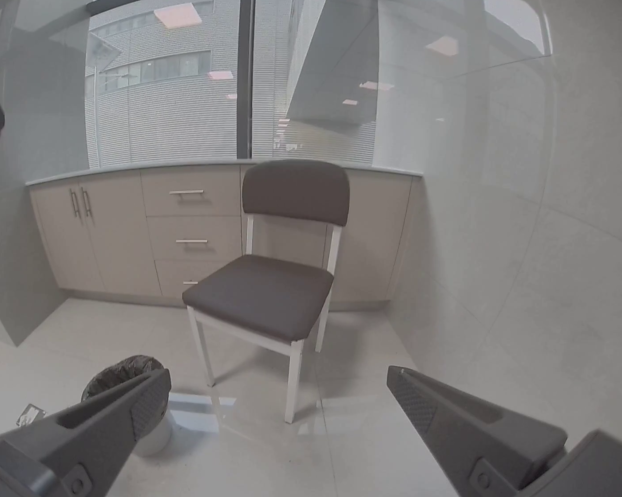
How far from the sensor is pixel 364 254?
110.0cm

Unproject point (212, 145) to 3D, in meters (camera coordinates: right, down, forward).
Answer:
(-0.572, -0.627, 1.221)

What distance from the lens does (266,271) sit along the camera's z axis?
0.754 meters

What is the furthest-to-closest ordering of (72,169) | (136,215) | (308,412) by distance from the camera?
(72,169), (136,215), (308,412)

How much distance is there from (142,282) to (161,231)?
33.9 centimetres

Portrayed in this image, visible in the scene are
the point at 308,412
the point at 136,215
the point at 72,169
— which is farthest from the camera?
the point at 72,169

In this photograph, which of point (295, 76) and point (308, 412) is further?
point (295, 76)

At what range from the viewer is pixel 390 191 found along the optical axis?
0.994 m

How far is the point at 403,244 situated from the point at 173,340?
120.9cm

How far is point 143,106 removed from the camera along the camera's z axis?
1047 mm

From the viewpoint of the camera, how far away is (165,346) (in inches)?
34.37

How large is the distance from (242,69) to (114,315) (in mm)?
1573

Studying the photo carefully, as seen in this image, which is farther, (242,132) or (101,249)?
(242,132)

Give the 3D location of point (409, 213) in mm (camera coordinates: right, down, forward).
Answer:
(465, -162, 1050)

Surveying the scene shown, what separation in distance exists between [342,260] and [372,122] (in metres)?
0.930

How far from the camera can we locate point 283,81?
1146 millimetres

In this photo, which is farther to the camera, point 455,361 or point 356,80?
point 356,80

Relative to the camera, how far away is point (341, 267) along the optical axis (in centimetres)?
111.6

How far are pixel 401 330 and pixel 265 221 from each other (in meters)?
0.859

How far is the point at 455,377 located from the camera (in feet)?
2.320

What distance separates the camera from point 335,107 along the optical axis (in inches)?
50.79

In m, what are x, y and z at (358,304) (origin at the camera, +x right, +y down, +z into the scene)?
(0.271, 0.314, 1.285)

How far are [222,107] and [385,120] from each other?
37.48 inches
